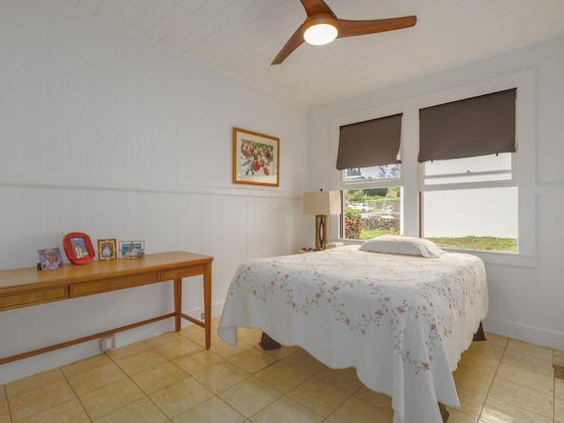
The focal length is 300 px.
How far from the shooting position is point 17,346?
193 cm

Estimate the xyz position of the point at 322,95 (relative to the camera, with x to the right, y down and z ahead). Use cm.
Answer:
(53, -151, 385)

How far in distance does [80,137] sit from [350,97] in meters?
3.07

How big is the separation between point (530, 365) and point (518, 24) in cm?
263

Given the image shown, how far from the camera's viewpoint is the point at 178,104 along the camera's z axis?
9.21 ft

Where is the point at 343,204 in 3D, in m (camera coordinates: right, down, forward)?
(0.84, -0.10, 4.07)

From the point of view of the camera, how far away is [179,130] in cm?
281

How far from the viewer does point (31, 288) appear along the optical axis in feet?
5.19

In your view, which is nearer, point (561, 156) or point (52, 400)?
point (52, 400)

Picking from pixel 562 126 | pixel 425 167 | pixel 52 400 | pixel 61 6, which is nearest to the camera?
pixel 52 400

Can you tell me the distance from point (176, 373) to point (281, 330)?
0.81 m

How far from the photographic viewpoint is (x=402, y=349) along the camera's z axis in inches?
54.9

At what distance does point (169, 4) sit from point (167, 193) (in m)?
1.49

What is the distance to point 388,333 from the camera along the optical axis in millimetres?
1469

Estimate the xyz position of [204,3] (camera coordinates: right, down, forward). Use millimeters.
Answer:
(-558, -1499, 2111)

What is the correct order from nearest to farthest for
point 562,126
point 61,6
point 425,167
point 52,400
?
point 52,400
point 61,6
point 562,126
point 425,167

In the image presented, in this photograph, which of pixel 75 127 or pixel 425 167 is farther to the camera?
pixel 425 167

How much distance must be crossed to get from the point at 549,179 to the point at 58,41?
13.3ft

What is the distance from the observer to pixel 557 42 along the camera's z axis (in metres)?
2.57

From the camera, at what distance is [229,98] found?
3.24m

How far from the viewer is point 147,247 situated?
2.59 m

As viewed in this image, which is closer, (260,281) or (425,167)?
(260,281)

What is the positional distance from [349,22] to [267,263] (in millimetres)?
1721
